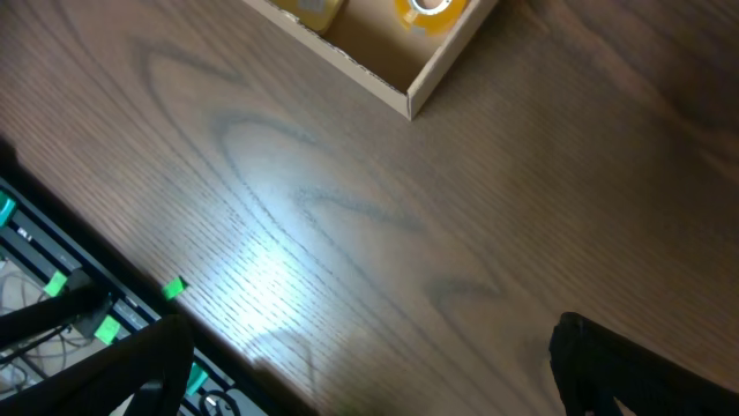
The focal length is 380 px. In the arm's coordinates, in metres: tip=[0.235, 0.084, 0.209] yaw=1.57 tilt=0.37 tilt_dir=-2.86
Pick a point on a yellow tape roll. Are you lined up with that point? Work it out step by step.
Yellow tape roll: at (430, 21)
Where the gripper would land: (395, 228)
Error right in the picture: about 0.024 m
Error up in the picture: about 0.159 m
Picture right, in the arm's axes = (cos(yaw), sin(yaw)) = (cos(1.57), sin(1.57)) = (0.001, 1.000)
Picture up, in the arm's axes = (-sin(yaw), cos(yaw)) = (-1.000, 0.001)
Move = error right * picture right + error up * picture up = 0.024 * (0.001, 1.000) + 0.159 * (-1.000, 0.001) = (-0.159, 0.024) m
Target = tip + move = (0.235, 0.084) + (-0.159, 0.024) = (0.076, 0.108) m
Distance to move = sqrt((-0.159)^2 + 0.024^2) = 0.161 m
Lined up (within 0.02 m)? 0.161 >= 0.02, so no
